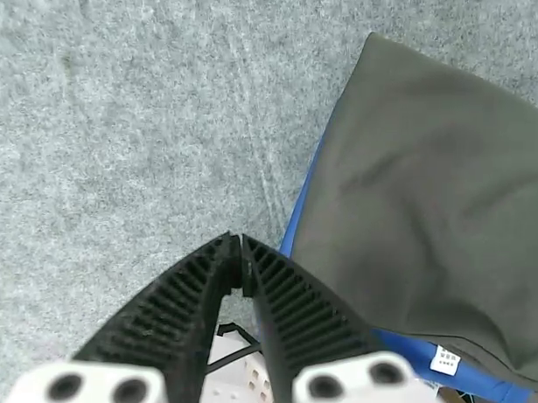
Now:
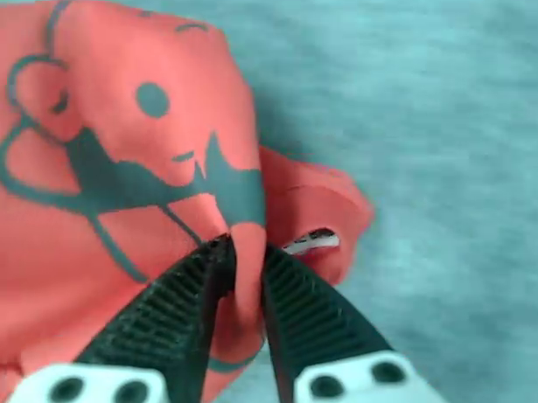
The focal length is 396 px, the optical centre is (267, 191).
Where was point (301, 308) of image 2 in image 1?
on the gripper
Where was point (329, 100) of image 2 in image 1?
out of view
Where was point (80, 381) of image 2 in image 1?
on the gripper
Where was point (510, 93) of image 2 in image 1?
out of view
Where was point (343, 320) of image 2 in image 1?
on the gripper
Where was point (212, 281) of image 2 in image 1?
on the gripper
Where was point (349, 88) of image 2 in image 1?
out of view
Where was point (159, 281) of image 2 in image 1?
on the gripper
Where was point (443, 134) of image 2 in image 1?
out of view
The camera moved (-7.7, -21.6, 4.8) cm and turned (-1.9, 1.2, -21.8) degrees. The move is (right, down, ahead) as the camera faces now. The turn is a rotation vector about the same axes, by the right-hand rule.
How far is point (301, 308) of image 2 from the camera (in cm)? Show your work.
Match in image 1: it moves with the camera, so can't triangulate
Depth by eye: about 9.8 cm
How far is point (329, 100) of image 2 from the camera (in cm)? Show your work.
Match in image 1: out of view, so can't triangulate
Depth by eye: about 15.4 cm
